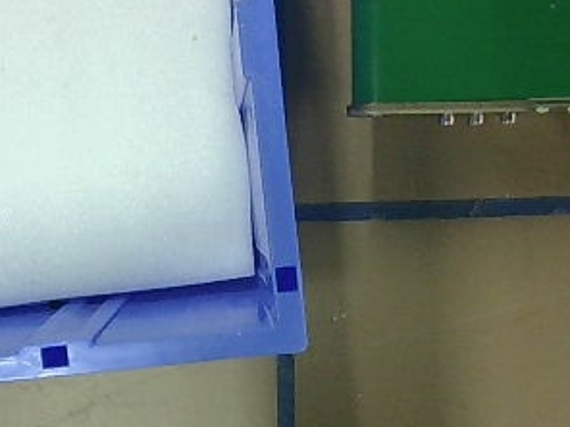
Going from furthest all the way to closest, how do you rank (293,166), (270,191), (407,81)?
(293,166), (407,81), (270,191)

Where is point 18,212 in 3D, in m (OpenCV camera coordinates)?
(-0.135, -0.001, 0.443)

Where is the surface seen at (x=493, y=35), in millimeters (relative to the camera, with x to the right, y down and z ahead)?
(95, -81, 423)

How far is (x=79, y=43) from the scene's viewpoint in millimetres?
444

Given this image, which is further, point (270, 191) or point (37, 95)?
point (37, 95)

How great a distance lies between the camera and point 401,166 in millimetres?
493

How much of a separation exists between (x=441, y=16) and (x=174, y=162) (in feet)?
0.475

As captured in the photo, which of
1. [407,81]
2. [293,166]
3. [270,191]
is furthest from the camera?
[293,166]

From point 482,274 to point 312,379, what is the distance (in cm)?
11.0

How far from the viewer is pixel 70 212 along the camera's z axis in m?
0.444

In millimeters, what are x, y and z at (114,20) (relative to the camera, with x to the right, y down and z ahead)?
(-85, -96, 445)

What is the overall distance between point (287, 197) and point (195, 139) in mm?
106

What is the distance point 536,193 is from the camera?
49.7 cm

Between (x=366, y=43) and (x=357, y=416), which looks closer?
(x=366, y=43)

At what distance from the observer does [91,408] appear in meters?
0.489

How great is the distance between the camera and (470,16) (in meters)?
0.422

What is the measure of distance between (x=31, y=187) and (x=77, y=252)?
40mm

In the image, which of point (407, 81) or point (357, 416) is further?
point (357, 416)

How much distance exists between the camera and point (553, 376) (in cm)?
50.2

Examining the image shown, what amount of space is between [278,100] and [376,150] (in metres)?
0.147

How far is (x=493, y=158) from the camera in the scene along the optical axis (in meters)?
0.495

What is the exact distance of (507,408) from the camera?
1.646ft

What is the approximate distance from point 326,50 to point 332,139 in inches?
1.86
